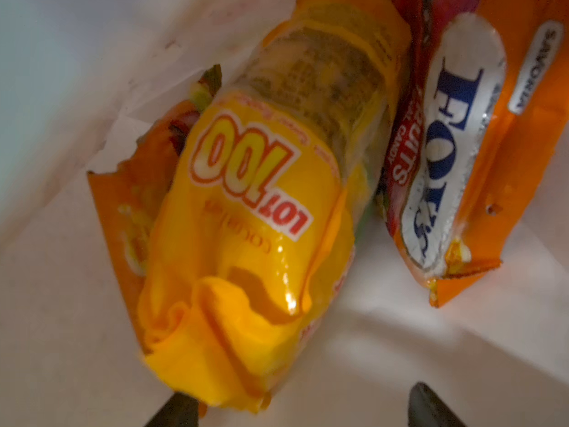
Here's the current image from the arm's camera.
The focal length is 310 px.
1. The gripper should point straight at the crinkly yellow-orange packet at [280, 166]. How far must it move in each in-plane direction, in inches?
0.2 inches left; 2.4 inches up.
2. Looking at this photo, what's the depth of the crinkly yellow-orange packet at [280, 166], in inches?
~3.3 inches.
